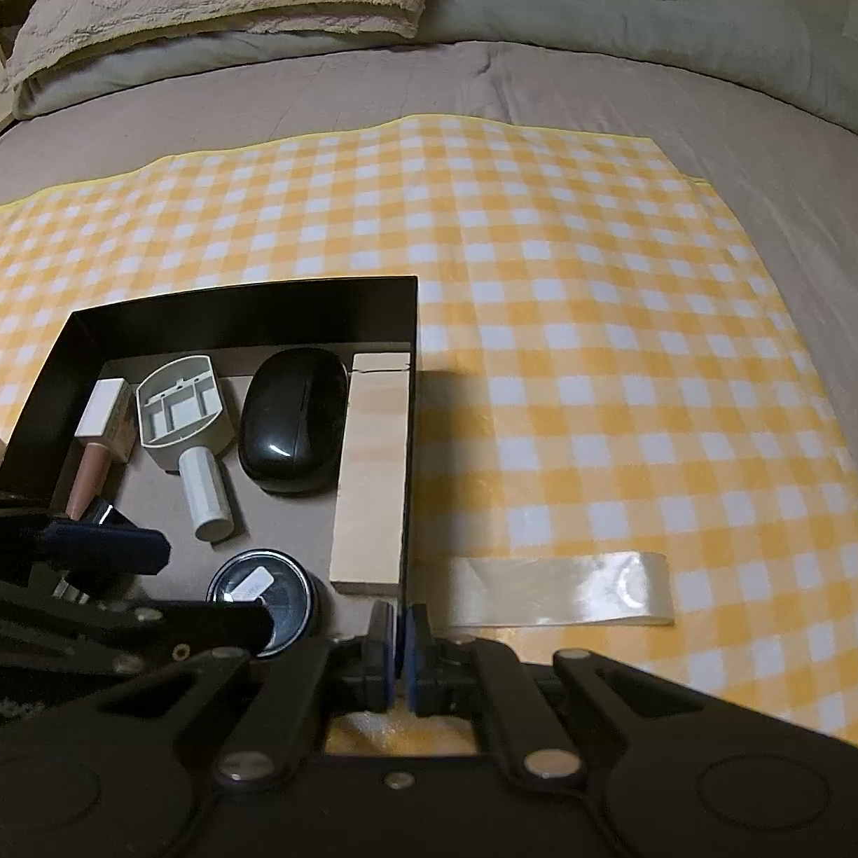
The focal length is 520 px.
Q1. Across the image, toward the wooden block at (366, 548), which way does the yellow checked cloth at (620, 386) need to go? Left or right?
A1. Left.

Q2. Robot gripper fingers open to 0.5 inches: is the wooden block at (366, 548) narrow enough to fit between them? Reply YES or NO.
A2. NO.

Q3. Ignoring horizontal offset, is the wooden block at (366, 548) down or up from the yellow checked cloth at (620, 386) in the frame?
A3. Down.

